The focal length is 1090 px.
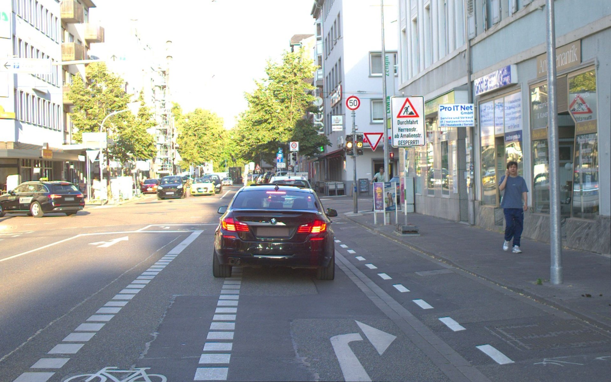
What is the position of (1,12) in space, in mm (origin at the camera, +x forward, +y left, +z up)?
(60433, 16727, 9622)

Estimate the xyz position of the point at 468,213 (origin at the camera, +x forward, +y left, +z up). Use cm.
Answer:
(3172, -481, -77)

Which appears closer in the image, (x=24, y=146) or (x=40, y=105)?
(x=24, y=146)

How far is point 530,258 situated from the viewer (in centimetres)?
1888

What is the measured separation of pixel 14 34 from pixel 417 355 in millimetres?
54923

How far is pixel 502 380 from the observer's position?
8.57 meters

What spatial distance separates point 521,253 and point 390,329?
9010 millimetres

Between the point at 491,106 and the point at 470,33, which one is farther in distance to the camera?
the point at 470,33

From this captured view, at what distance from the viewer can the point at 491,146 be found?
28.8 metres

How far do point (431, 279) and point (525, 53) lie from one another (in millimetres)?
9188

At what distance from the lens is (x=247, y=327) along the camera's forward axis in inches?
459

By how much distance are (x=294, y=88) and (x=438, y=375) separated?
6697cm

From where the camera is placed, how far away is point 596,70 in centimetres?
1949

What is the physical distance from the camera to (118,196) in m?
70.1

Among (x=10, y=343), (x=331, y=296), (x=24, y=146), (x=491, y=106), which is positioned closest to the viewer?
(x=10, y=343)

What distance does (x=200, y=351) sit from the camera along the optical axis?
1009 cm

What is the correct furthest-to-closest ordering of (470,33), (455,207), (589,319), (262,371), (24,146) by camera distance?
(24,146) > (455,207) > (470,33) > (589,319) > (262,371)

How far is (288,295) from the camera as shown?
49.2ft

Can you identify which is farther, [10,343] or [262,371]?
[10,343]

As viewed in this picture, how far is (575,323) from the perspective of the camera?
36.2 ft

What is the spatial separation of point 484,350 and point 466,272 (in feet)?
25.4

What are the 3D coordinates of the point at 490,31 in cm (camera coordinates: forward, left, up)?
(2856, -490, 405)

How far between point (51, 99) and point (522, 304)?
61200mm
